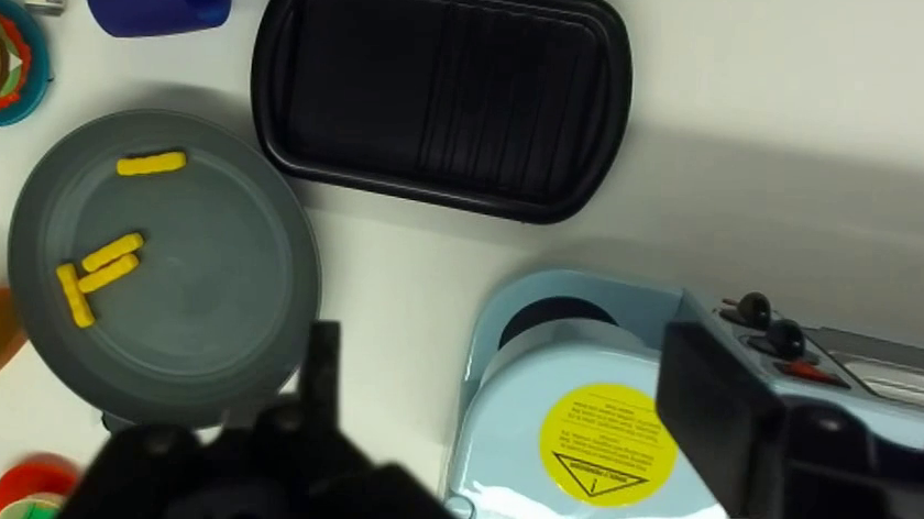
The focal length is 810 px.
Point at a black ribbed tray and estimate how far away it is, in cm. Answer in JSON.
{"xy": [356, 70], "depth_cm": 57.6}
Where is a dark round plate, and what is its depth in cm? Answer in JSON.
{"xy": [212, 278], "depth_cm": 64.2}
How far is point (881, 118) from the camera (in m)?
0.529
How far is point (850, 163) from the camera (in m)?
0.539
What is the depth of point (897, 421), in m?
0.375
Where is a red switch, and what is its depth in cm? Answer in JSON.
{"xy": [810, 371], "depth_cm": 39.4}
